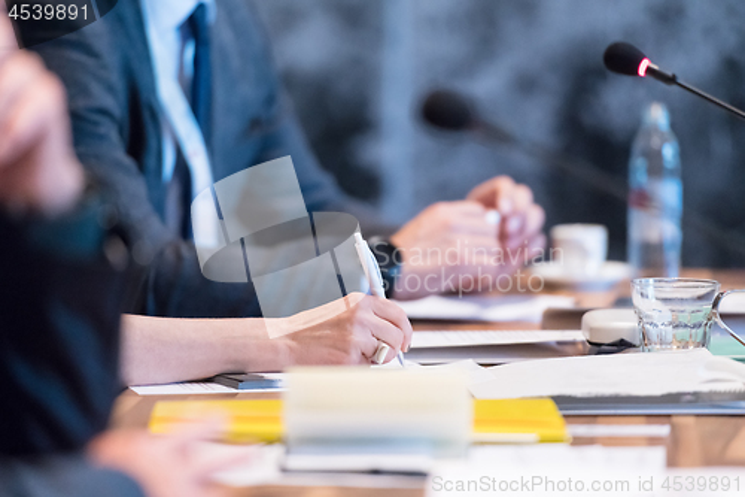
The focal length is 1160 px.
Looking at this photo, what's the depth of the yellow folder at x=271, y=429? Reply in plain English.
Looks like 0.81m.
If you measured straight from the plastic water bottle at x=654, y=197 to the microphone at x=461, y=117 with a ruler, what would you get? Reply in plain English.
The distance is about 0.43m.
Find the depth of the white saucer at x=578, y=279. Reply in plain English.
The white saucer at x=578, y=279 sits about 1.41m away.
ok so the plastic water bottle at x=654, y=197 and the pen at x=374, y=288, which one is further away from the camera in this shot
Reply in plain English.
I'd go with the plastic water bottle.
